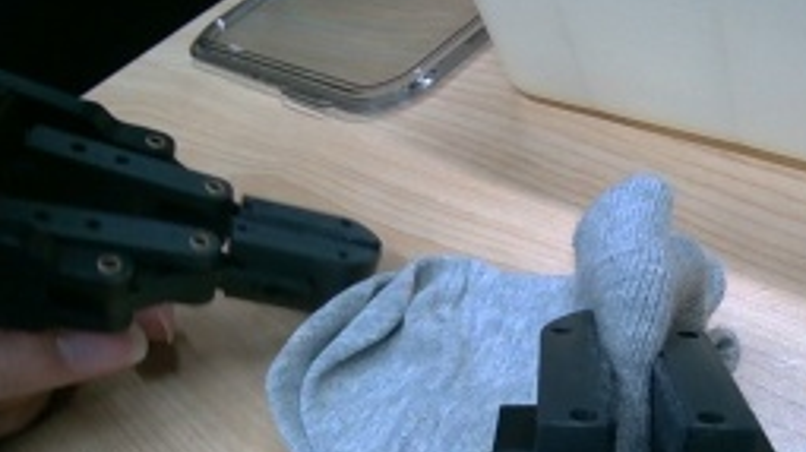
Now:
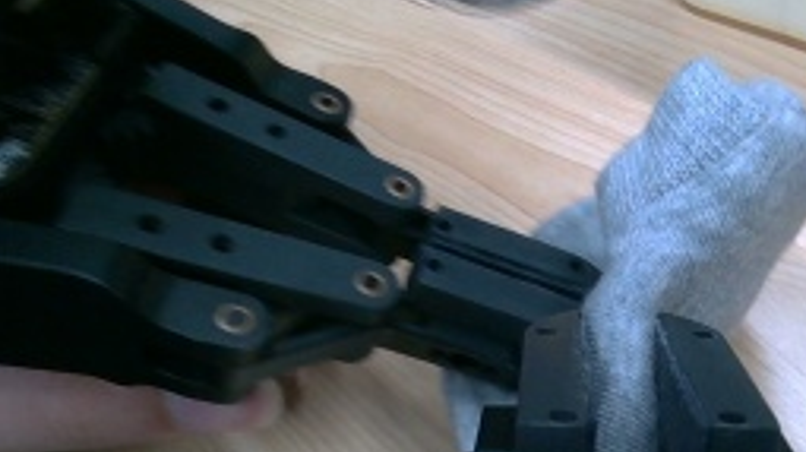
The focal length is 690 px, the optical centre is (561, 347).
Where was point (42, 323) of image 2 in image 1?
moved
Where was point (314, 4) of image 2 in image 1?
[230, 126]
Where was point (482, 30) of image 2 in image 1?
[361, 133]
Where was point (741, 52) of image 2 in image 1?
[565, 128]
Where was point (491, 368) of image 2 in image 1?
moved
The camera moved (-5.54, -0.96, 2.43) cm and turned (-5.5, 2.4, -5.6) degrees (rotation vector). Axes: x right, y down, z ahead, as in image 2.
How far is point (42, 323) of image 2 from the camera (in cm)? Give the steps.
In image 1: it moved, so can't triangulate
Depth ≈ 9.4 cm
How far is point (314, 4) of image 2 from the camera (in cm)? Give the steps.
In image 1: (230, 126)
Lens distortion: small
Without the rotation = (230, 126) rotated by (5.5, -2.4, 5.6) degrees = (208, 10)
Disparity in x = 208 - 314 = -106 px
Pixels from centre = 208 - 561 = -353 px
Depth = (focal length × move right - pixels from centre × move ahead) / disparity = (690 × (-5.54) - (-353) × 2.43) / (-106) = (-3822.6 - (-857.79)) / (-106) = -2964.81 / (-106) = 28.0 cm
